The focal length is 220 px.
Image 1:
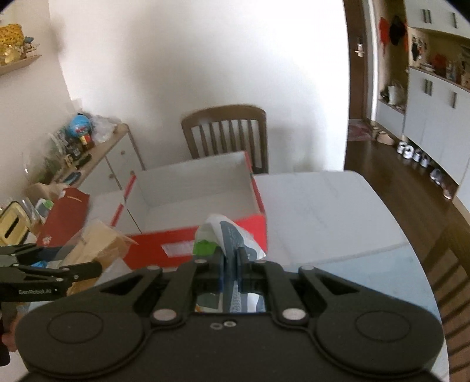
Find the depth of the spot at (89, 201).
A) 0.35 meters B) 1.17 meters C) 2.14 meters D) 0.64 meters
D) 0.64 meters
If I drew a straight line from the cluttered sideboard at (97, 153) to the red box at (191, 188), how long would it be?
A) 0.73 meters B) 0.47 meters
A) 0.73 meters
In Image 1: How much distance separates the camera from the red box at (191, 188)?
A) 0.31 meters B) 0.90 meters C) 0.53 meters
C) 0.53 meters
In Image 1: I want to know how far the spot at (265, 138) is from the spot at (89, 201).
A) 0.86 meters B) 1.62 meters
A) 0.86 meters
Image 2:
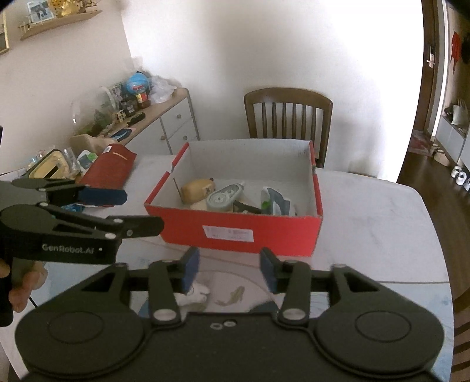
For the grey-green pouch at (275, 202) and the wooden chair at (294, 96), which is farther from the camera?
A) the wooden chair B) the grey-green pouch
A) the wooden chair
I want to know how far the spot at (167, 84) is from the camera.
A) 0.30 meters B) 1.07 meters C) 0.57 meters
B) 1.07 meters
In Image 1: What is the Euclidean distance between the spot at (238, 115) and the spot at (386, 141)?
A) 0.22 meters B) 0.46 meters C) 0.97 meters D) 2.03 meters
D) 2.03 meters
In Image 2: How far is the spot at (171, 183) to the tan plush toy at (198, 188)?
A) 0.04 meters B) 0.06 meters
B) 0.06 meters
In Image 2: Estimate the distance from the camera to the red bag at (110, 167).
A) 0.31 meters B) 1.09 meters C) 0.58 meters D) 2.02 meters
C) 0.58 meters
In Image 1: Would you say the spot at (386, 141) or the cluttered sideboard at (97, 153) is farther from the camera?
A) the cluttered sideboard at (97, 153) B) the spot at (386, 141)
B) the spot at (386, 141)
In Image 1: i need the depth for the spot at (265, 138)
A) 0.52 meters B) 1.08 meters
B) 1.08 meters
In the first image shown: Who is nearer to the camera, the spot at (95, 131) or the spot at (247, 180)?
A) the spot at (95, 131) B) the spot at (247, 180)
B) the spot at (247, 180)
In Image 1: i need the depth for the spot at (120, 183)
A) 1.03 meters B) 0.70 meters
A) 1.03 meters
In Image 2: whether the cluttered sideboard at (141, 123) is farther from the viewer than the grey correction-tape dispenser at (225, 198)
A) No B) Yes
B) Yes
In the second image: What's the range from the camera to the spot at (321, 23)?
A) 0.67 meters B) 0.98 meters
A) 0.67 meters
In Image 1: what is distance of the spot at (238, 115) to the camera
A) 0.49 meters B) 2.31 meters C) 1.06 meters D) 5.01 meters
C) 1.06 meters
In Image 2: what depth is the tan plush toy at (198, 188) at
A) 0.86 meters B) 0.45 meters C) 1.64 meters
B) 0.45 meters
